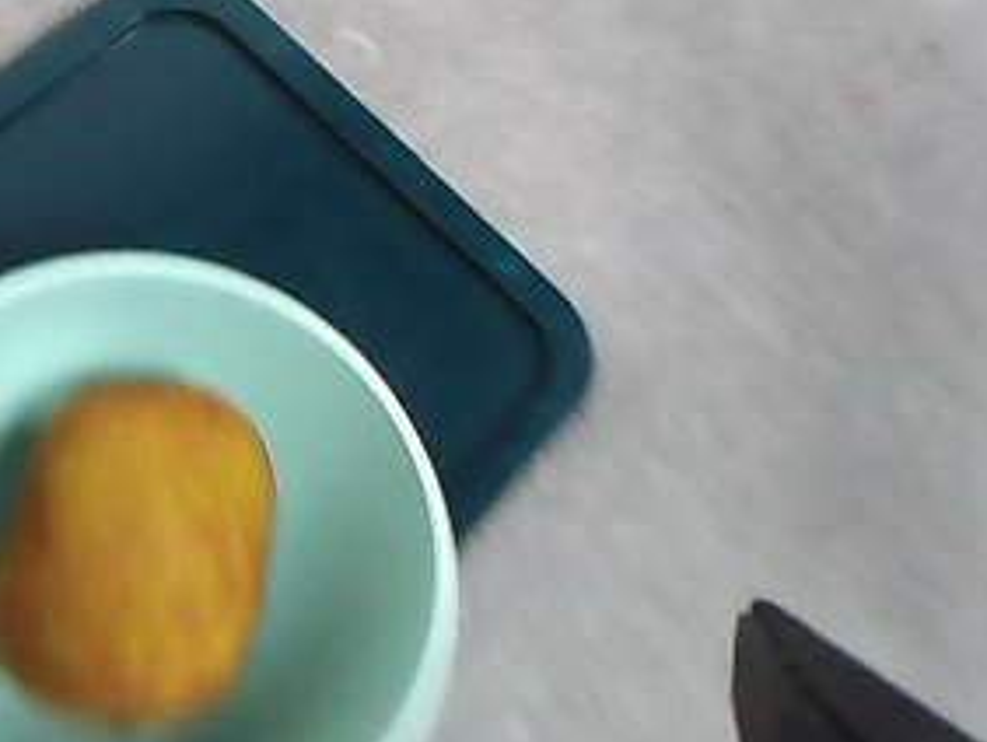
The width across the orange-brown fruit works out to 5.2 cm.
